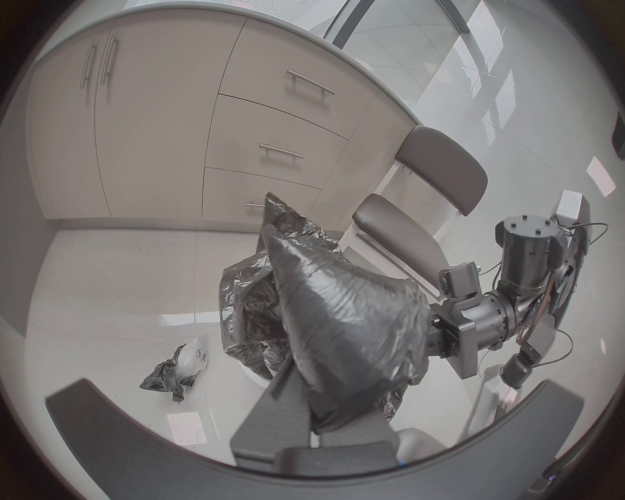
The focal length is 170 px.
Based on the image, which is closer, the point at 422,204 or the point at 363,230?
the point at 363,230

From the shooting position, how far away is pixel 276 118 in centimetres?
41.1

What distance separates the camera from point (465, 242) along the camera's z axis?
84.1cm

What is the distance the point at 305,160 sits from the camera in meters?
0.555

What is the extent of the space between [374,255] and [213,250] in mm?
619

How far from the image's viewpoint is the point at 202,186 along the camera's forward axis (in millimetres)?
484

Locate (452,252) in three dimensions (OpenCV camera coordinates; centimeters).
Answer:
(93.4, 1.5, 91.5)

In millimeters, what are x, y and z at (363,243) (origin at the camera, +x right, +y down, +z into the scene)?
(131, -19, 424)

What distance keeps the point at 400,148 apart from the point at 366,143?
140 millimetres

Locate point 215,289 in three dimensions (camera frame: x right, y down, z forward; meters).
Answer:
(-0.352, 0.141, 0.552)

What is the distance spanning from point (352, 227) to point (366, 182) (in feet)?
1.421

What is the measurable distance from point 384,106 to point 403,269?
1.854 feet

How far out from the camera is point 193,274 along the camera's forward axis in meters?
0.541

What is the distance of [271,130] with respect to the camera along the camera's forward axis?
434 millimetres

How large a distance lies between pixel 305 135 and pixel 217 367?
2.510 feet

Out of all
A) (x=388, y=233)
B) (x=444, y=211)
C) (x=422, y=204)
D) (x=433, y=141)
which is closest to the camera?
(x=388, y=233)

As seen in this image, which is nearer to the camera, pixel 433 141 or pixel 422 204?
pixel 433 141

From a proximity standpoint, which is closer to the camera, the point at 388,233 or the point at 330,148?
the point at 388,233

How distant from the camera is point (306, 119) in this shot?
17.28 inches

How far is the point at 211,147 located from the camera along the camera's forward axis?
404mm

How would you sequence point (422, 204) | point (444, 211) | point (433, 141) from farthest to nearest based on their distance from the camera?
point (422, 204)
point (444, 211)
point (433, 141)

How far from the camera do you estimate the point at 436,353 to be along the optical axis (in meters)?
0.125

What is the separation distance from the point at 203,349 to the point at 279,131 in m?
0.667
